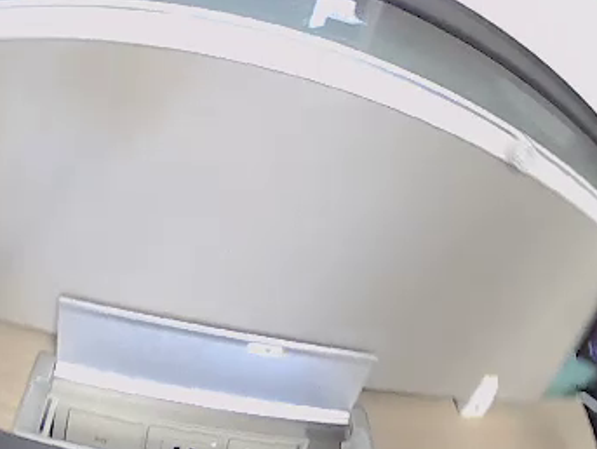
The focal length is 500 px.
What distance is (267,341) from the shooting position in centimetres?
45.3

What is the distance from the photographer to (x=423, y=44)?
35.4cm

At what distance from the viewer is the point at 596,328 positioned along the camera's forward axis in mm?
535

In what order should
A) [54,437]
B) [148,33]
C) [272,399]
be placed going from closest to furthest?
[148,33] < [54,437] < [272,399]

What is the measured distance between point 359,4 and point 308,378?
0.36 m

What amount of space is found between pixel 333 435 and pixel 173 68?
1.278 ft

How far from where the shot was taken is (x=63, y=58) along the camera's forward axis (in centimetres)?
31.4

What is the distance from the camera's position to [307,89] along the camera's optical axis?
35.4cm

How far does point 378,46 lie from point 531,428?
0.55 meters

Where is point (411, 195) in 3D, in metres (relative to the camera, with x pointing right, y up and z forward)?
(0.098, 0.027, 0.406)

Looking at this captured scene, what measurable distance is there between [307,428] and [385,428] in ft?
0.29

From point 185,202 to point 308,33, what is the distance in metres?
0.17

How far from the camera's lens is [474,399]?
0.54 meters

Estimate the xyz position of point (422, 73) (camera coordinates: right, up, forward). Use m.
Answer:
(0.108, 0.128, 0.366)

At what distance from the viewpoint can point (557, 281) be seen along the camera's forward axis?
1.565 ft

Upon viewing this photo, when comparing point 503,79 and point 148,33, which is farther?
point 503,79

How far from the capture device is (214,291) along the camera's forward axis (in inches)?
17.05

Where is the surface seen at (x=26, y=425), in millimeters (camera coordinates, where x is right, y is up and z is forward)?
(-234, -173, 348)

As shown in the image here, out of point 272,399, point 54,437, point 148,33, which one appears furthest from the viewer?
point 272,399

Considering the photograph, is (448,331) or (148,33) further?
(448,331)

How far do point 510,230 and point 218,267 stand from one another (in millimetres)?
288

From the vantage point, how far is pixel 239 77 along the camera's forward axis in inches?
13.53

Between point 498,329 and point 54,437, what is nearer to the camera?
point 54,437
